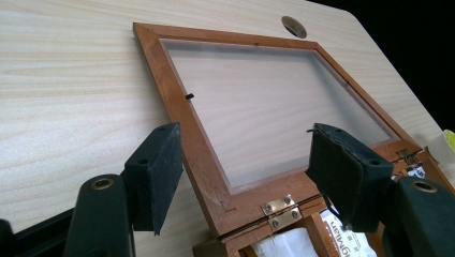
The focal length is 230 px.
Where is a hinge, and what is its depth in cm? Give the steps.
Pixel: (281, 211)
Endpoints: (276, 199), (288, 225)
Apparent span = sqrt((288 - 276)^2 + (225 - 199)^2) = 29 px
Actual span ≈ 1.6 cm
Depth = focal length * actual span / apparent span = 230 * 1.6 / 29 = 12.7 cm
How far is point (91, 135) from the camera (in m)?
0.161
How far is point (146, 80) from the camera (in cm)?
20.1
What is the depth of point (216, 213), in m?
0.123
